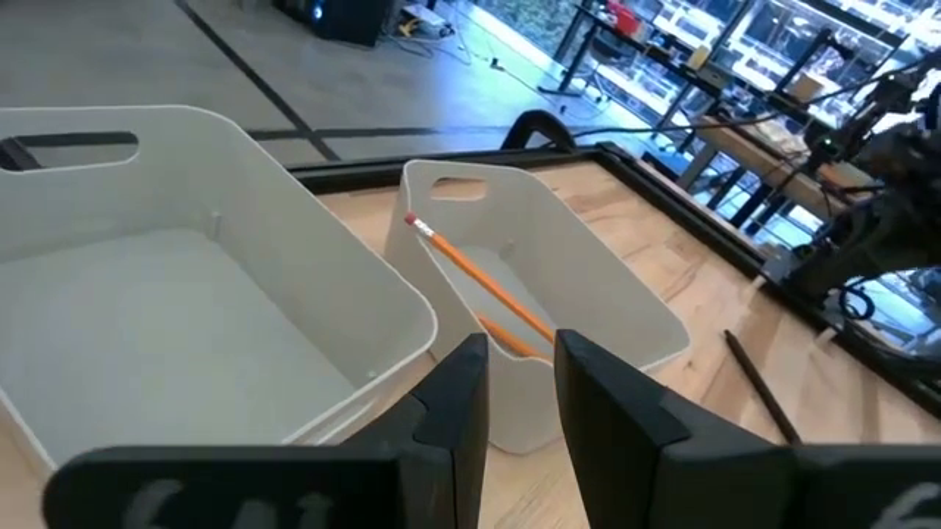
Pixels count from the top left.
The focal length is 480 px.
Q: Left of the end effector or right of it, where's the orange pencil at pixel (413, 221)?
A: Left
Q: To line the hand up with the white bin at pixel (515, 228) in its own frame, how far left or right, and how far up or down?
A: Right by 2.3 centimeters, down by 5.3 centimeters
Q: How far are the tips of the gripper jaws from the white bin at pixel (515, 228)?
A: 31.2 centimeters
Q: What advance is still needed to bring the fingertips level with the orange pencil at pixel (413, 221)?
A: 20.0 centimeters
